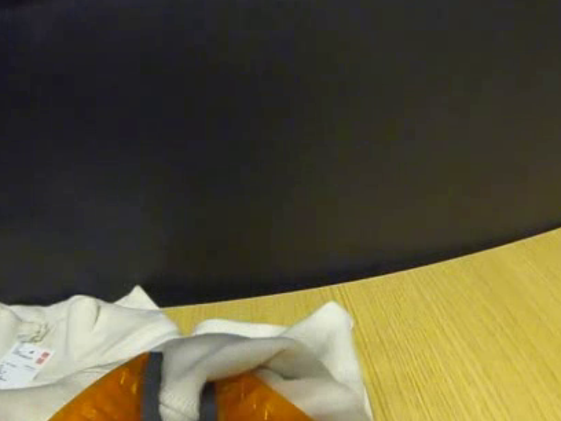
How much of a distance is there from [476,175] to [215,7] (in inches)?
8.15

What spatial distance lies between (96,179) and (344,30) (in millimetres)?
159

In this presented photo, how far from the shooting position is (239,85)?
0.20 meters

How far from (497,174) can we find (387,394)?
174 millimetres

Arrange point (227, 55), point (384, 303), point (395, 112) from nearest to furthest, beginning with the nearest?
point (227, 55) → point (395, 112) → point (384, 303)

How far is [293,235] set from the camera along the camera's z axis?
293mm

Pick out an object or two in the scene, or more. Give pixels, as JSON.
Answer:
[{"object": "tabletop", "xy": [547, 398]}]

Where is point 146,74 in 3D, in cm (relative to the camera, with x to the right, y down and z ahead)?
(-6.0, -7.0, 18.6)

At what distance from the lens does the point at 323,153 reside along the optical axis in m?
0.24

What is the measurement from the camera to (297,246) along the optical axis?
30.4 centimetres

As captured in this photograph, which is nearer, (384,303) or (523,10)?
(523,10)

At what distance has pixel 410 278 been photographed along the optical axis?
1.101 feet

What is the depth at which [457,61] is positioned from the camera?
0.692ft

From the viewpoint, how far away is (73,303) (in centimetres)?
32.2

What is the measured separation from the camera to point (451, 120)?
0.788 ft

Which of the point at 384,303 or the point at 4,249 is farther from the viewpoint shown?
the point at 384,303

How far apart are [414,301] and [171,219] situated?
18.8 centimetres

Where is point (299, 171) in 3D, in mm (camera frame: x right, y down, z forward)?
(11, -25, 250)
